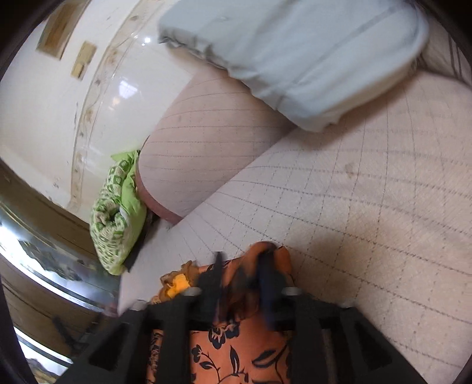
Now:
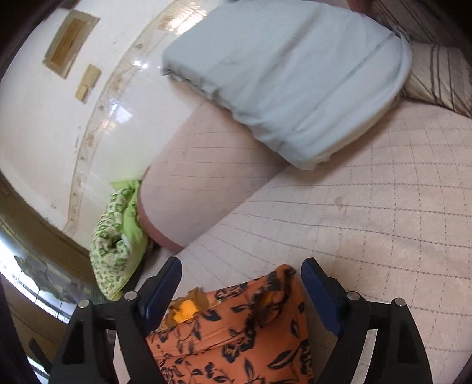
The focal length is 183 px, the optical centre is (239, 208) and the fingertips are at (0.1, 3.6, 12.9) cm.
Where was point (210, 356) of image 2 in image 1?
[197, 338]
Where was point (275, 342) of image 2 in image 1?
[260, 335]
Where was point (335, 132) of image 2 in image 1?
[345, 87]
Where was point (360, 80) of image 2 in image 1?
[372, 36]
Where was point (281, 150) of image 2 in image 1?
[281, 106]
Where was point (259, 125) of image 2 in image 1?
[255, 78]
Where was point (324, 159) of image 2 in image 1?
[332, 119]
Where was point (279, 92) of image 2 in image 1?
[278, 43]
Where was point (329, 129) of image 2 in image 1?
[338, 83]
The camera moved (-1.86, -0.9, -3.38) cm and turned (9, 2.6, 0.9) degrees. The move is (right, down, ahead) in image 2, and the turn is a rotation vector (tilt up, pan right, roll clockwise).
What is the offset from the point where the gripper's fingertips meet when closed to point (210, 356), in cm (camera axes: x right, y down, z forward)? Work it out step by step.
Same point in image 1: (197, 338)
Lens distortion: too large to triangulate
Depth ≈ 19.4 cm
Right of the camera ≈ -4.1 cm
Down from the camera ≈ 21.1 cm
Offset = (right, down, depth) - fingertips = (-4.1, 21.1, 19.4) - (0.1, 3.6, 12.9) = (-4.2, 17.5, 6.5) cm
If I closed now, would that point be between the fingertips? no
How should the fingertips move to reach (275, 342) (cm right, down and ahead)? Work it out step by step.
Same point in image 1: (260, 335)
Lens distortion: too large to triangulate
Depth ≈ 14.4 cm
Right of the camera ≈ 3.6 cm
Down from the camera ≈ 13.5 cm
Offset = (right, down, depth) - fingertips = (3.6, 13.5, 14.4) - (0.1, 3.6, 12.9) = (3.5, 9.9, 1.5) cm
If I closed now, would that point be between the fingertips? no
